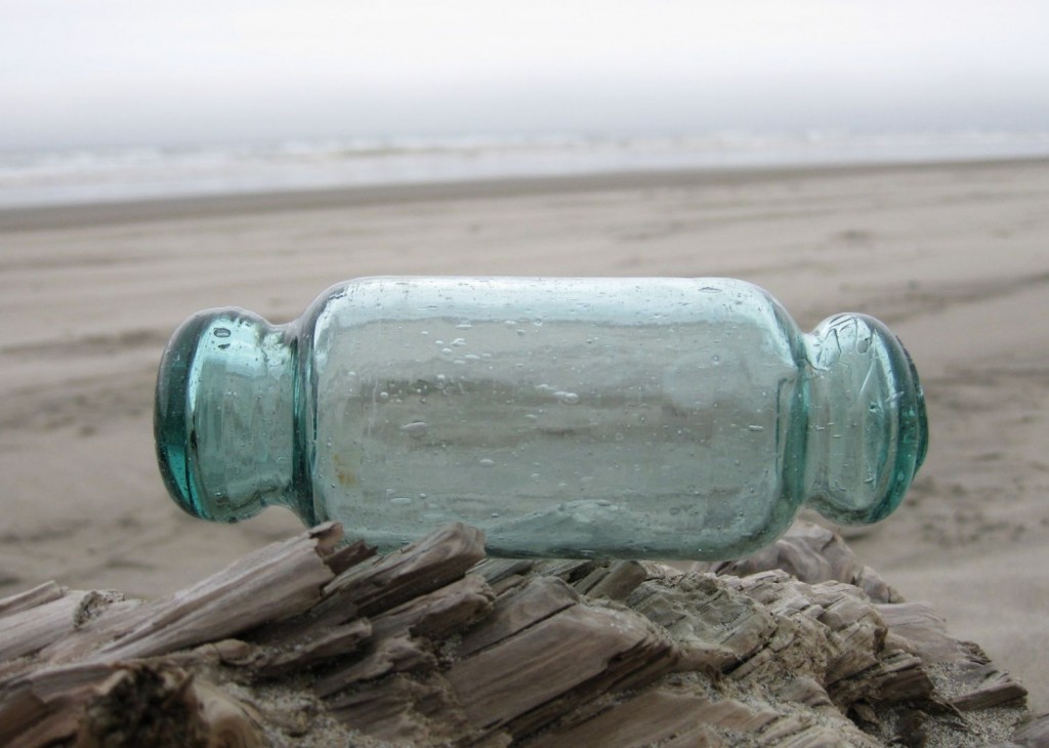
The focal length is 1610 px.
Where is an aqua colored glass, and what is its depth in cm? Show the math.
Position in the image: (543, 413)
Edges: (161, 408), (926, 429)
Size in pixels = sqrt((926 - 161)**2 + (429 - 408)**2) = 765 px
Physical size ~ 13.8 cm
Distance from the camera = focal length * physical size / size in pixels = 1610 * 13.8 / 765 = 29.0 cm
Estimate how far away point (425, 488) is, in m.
0.289
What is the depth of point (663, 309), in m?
0.302
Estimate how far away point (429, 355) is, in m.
0.293
